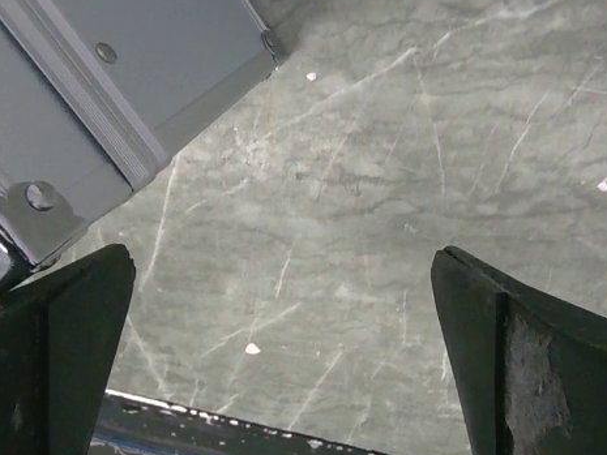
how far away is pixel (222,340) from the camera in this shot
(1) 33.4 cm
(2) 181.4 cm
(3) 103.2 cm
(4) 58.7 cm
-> (1) 33.4 cm
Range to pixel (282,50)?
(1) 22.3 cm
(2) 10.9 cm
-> (1) 22.3 cm
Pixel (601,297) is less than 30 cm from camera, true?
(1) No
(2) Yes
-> (2) Yes
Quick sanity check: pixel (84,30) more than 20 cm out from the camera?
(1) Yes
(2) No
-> (2) No
